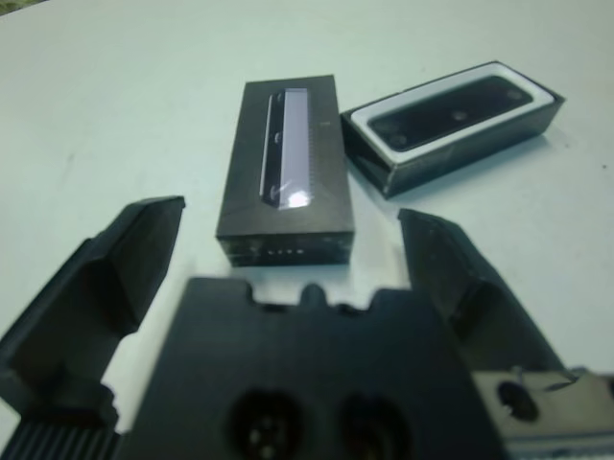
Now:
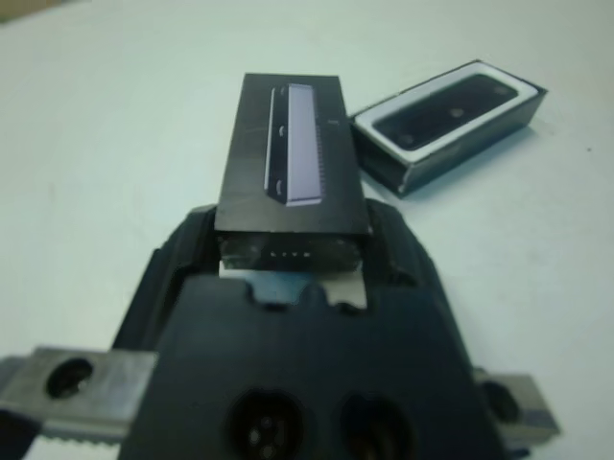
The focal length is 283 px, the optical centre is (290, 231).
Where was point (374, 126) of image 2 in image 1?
[369, 123]
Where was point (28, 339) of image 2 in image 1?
[32, 290]
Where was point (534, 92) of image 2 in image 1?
[550, 100]
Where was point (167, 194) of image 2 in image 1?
[169, 173]
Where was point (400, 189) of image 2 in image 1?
[385, 190]
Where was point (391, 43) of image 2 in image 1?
[418, 35]
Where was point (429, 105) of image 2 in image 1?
[432, 106]
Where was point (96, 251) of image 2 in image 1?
[99, 220]
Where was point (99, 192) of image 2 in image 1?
[111, 165]
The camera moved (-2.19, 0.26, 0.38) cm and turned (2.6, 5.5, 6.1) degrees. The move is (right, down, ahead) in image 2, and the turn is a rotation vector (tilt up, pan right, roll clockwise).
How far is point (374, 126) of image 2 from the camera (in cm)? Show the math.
Same point in image 1: (369, 123)
Lens distortion: small
Corrected for the turn = (369, 123) rotated by (-2.6, -5.5, -6.1) degrees = (329, 133)
Parallax in x = 329 − 374 = -45 px
Pixels from centre = 329 − 290 = 39 px
Depth = (focal length × move right − pixels from centre × move ahead) / parallax = (283 × (-2.19) − 39 × 0.38) / (-45) = (-619.77 − 14.82) / (-45) = -634.59 / (-45) = 14.1 cm
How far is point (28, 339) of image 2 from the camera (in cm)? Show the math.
Same point in image 1: (32, 290)
Lens distortion: small
Corrected for the turn = (32, 290) rotated by (-2.6, -5.5, -6.1) degrees = (-17, 342)
Parallax in x = -17 − 28 = -45 px
Pixels from centre = -17 − 290 = -307 px
Depth = (focal length × move right − pixels from centre × move ahead) / parallax = (283 × (-2.19) − (-307) × 0.38) / (-45) = (-619.77 − (-116.66)) / (-45) = -503.11 / (-45) = 11.2 cm
